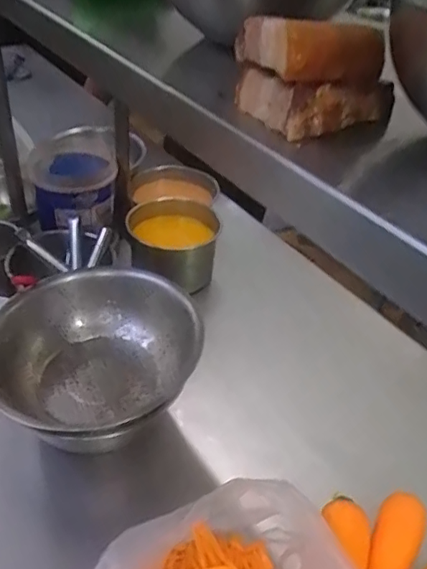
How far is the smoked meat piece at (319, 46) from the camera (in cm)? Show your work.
Endpoints: (234, 46), (384, 56)
Physical size ~ 7.8 cm
Apparent size = sqrt((384 - 234)**2 + (56 - 46)**2) = 150 px
Focal length ~ 550 px
Distance from the camera = focal length * physical size / apparent size = 550 * 7.8 / 150 = 28.6 cm
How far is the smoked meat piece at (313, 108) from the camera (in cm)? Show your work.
Endpoints: (235, 93), (389, 112)
Physical size ~ 8.5 cm
Apparent size = sqrt((389 - 235)**2 + (112 - 93)**2) = 155 px
Distance from the camera = focal length * physical size / apparent size = 550 * 8.5 / 155 = 30.2 cm
